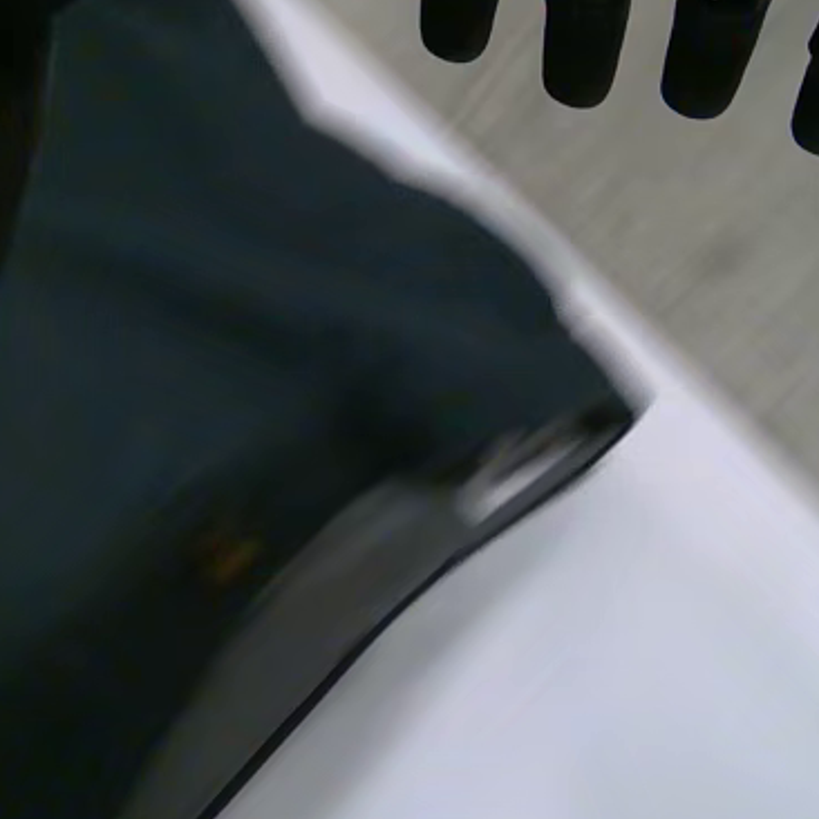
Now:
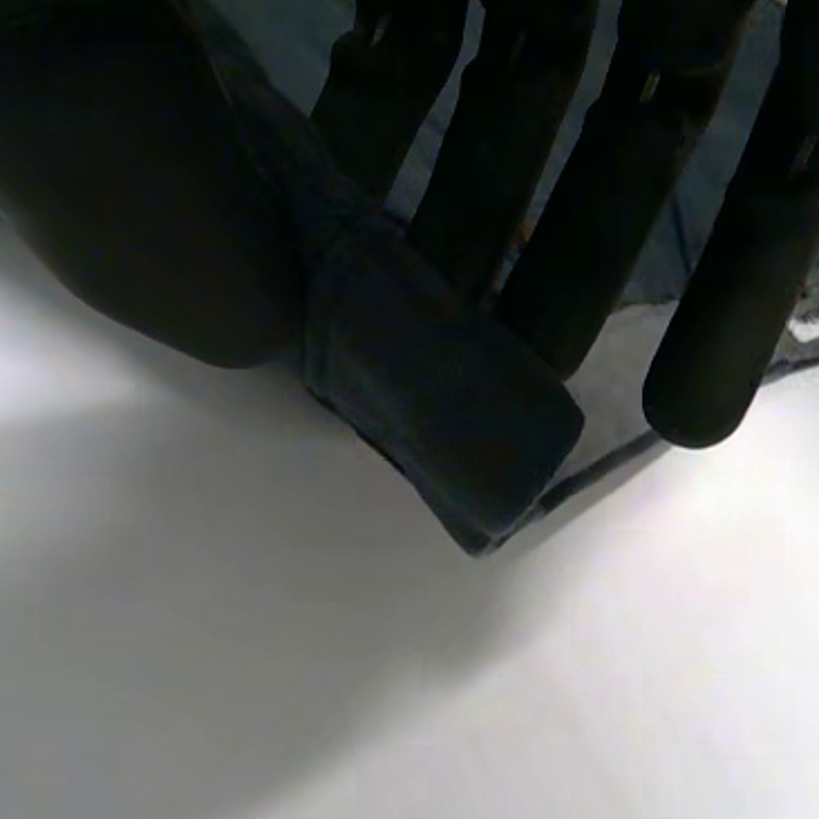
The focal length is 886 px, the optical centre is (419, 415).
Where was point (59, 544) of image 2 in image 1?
out of view
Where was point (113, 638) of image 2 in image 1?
out of view
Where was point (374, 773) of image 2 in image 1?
out of view
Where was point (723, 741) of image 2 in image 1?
out of view
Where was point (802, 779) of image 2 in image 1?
out of view
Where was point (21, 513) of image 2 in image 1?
out of view
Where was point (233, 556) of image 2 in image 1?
out of view
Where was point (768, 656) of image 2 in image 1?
out of view
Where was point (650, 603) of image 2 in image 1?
out of view
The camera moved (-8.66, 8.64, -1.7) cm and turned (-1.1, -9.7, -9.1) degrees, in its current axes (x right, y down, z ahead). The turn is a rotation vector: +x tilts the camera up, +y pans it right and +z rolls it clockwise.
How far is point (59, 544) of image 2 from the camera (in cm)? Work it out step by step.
Match in image 1: out of view, so can't triangulate
Depth by eye ≈ 15.1 cm
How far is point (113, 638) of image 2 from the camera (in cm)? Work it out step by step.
Match in image 1: out of view, so can't triangulate
Depth by eye ≈ 14.7 cm
